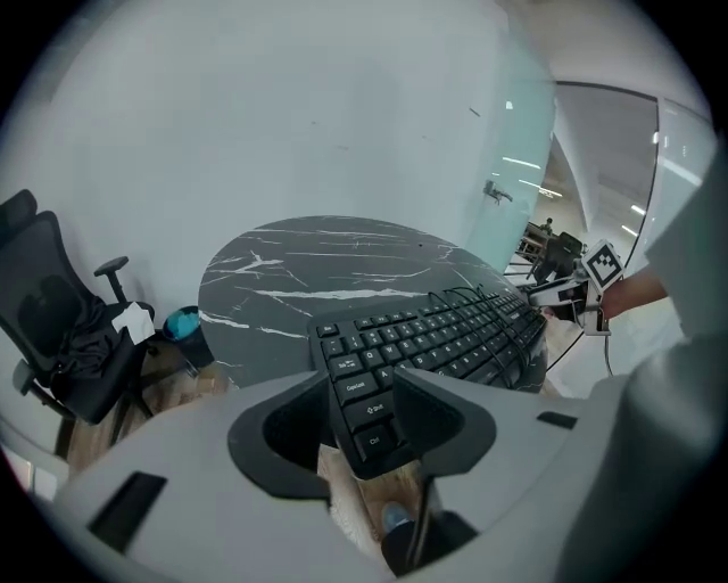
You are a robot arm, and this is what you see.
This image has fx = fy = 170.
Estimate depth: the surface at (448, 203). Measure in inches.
It's about 32.7 in away.
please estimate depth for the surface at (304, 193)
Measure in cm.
Somewhere near 60.9 cm.
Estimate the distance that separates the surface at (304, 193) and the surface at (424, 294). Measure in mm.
About 604 mm, straight-line.
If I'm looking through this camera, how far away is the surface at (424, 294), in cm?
Maybe 29.9 cm.
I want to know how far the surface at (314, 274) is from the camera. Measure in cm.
29.1 cm from the camera.
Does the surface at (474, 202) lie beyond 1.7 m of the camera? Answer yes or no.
no
